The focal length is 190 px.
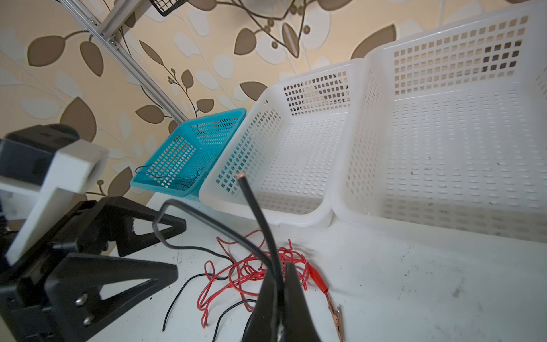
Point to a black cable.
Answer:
(265, 230)

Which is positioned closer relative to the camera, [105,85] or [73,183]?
[73,183]

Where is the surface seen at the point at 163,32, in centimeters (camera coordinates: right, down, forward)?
(-34.4, -36.8, 56.0)

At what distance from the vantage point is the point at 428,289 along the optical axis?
217 millimetres

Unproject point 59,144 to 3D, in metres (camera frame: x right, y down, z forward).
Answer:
(-0.154, -0.014, 0.133)

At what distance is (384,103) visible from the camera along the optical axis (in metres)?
0.388

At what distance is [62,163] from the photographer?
0.130 metres

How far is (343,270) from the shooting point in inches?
10.56

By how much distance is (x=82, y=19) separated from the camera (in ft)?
1.931

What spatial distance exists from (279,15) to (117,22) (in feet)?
1.641

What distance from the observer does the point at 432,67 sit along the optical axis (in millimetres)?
345

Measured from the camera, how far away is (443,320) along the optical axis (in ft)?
0.649

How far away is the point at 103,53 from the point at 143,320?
2.494 ft

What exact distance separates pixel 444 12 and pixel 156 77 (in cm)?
84.3

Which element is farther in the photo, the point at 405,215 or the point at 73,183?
the point at 405,215

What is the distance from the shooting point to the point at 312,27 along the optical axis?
1.398 feet

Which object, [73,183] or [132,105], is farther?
[132,105]

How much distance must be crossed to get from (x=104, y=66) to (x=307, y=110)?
0.701 meters
